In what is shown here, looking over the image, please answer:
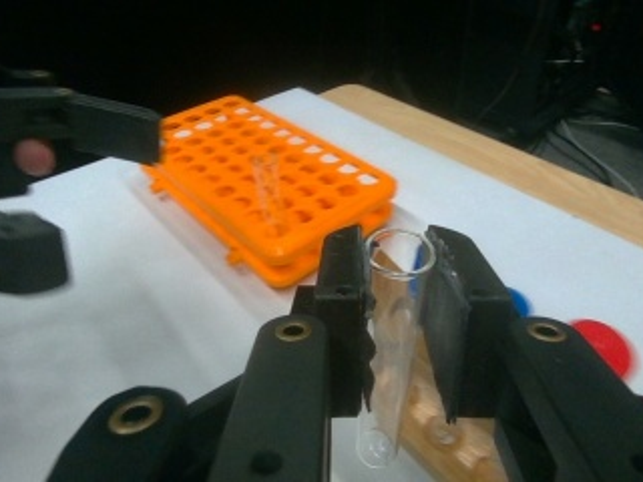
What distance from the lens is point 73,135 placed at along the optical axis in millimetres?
203

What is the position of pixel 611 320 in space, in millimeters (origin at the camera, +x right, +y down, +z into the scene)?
(194, 53, 278)

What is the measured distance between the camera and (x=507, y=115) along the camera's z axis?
1.498 metres

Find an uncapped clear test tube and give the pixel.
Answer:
(388, 340)

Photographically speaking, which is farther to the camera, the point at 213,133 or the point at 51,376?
the point at 213,133

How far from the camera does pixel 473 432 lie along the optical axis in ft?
0.716

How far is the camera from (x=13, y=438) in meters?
0.256

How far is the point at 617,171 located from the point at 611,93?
52.9 centimetres

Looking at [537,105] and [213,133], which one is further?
[537,105]

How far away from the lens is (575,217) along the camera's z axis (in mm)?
358

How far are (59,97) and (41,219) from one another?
88 millimetres

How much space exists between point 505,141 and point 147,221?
4.882 ft

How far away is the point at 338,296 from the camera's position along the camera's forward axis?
66 mm

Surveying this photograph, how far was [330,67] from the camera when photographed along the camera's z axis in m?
1.615

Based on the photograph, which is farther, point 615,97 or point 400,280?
point 615,97

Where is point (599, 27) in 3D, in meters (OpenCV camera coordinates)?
(1.122, -0.864, 1.673)

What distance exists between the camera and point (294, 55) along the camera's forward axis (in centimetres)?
144.2

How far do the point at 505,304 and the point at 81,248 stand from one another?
387 millimetres
